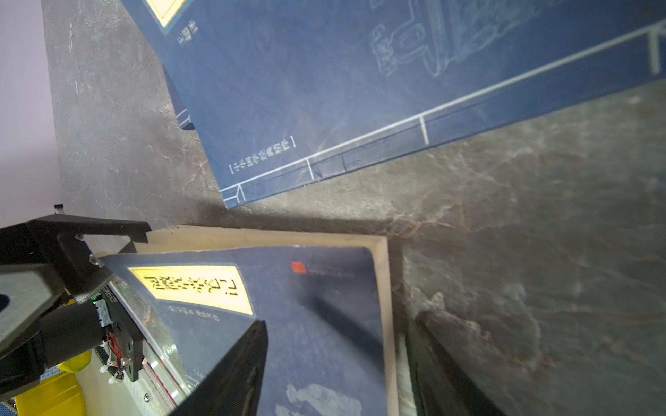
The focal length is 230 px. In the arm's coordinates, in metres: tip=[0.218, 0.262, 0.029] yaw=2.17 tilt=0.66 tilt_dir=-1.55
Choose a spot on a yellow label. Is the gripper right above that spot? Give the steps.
Yellow label: pixel (202, 285)
Where the gripper would land: (340, 327)
Error right in the picture ≈ -0.091 m
Error up in the picture ≈ -0.002 m
Picture right, in the arm's axes = (cos(yaw), sin(yaw)) = (cos(2.17), sin(2.17)) = (-0.564, 0.826)
Picture up, in the arm's axes = (-sin(yaw), cos(yaw)) = (-0.826, -0.564)
Move = error right × picture right + error up × picture up = -0.091 × (-0.564, 0.826) + (-0.002) × (-0.826, -0.564) = (0.053, -0.074) m
Target = tip + move = (0.218, 0.262) + (0.053, -0.074) = (0.271, 0.188) m
Distance to move = √(0.053² + (-0.074)²) = 0.091 m
Lined up (within 0.02 m)? 0.091 ≥ 0.02, so no
